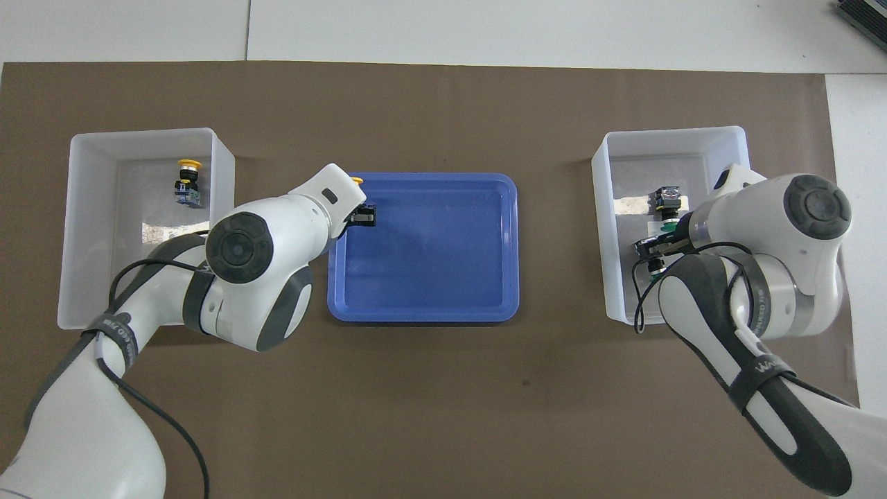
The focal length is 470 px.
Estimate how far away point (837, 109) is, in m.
0.923
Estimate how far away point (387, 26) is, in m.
0.942
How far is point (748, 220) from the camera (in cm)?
52.5
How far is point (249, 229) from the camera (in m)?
0.471
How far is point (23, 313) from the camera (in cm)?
85.4
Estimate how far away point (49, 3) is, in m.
0.948
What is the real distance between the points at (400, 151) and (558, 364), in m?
0.490
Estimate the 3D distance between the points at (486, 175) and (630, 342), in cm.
40.0
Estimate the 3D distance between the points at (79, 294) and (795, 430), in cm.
99.5
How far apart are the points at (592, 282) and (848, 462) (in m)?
0.518
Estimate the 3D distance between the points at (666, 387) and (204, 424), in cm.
81.5
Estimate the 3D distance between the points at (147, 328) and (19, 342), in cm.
56.8
